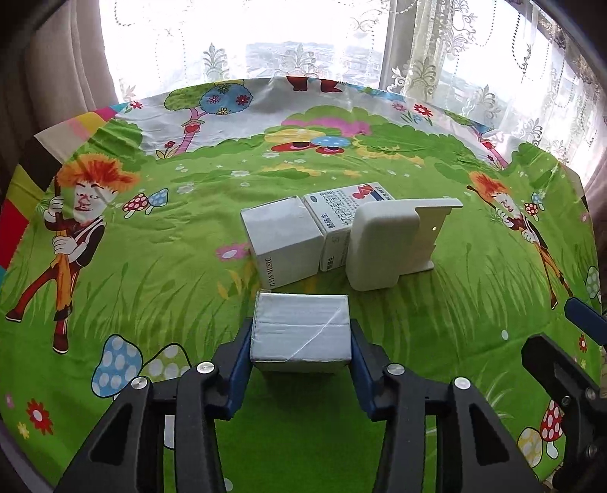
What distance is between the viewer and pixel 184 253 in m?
0.17

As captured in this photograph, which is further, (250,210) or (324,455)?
(250,210)

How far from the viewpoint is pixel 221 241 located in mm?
182

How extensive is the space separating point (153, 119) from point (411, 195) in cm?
43.8

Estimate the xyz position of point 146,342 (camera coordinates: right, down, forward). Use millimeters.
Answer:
(-105, 55, 129)

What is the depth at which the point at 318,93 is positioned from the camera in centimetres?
35.5

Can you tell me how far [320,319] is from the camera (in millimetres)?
104

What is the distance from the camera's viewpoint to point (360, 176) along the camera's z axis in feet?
0.81

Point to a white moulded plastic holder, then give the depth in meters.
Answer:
(387,243), 0.123 meters

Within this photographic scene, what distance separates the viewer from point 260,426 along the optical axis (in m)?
0.10

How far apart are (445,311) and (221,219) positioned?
201mm

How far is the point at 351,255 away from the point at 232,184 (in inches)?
6.10

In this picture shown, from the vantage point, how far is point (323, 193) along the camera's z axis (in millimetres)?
160

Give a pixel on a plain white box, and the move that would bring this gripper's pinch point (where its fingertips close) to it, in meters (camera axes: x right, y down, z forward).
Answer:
(283, 241), offset (-0.009, -0.046, -0.001)

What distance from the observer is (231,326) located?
14.0cm

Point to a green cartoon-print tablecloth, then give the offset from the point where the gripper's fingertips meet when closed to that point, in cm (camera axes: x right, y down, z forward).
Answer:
(152, 266), offset (-12.1, -3.1, 3.6)

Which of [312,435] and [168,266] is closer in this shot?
[312,435]

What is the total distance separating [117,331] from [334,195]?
0.624 ft

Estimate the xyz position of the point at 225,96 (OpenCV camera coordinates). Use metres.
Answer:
(-0.139, -0.312, 0.345)

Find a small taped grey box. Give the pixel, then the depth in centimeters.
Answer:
(301, 332), 10.0 centimeters

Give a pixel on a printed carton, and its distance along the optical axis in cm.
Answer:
(338, 220), 14.3 cm

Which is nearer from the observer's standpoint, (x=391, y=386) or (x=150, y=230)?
(x=391, y=386)
